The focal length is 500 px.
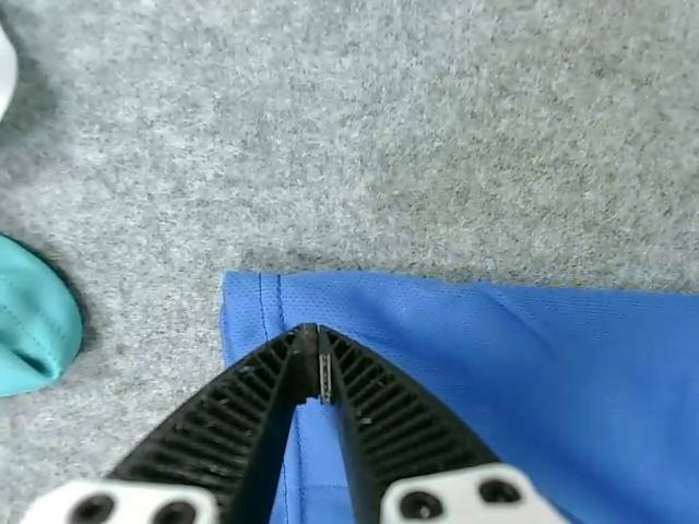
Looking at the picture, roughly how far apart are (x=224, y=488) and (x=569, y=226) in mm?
137

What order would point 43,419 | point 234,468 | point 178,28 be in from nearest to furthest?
point 234,468, point 178,28, point 43,419

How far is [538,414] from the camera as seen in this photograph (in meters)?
0.17

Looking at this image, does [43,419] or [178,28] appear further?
[43,419]

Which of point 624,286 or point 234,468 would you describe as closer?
point 234,468

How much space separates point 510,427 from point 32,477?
176 mm

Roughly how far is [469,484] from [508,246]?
10.7 centimetres

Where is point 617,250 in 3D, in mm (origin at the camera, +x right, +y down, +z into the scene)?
(94, -2, 168)

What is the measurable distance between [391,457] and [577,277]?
11.6 cm

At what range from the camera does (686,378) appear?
0.564 feet

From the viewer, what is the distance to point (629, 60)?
0.15 meters

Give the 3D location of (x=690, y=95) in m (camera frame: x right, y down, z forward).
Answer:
(0.111, -0.050, 0.156)

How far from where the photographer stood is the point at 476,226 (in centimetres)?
16.5

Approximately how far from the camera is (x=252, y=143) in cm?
15.7

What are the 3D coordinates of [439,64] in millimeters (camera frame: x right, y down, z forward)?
(31, -58, 152)

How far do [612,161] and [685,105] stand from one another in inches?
1.09

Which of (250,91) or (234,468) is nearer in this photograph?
(234,468)

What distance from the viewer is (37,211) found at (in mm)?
160

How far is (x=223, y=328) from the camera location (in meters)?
0.17

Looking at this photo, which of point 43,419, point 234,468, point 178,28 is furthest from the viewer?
point 43,419

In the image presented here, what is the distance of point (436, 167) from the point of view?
16.0 cm

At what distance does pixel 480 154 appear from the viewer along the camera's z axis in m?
0.16

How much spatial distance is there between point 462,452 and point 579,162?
0.11 m
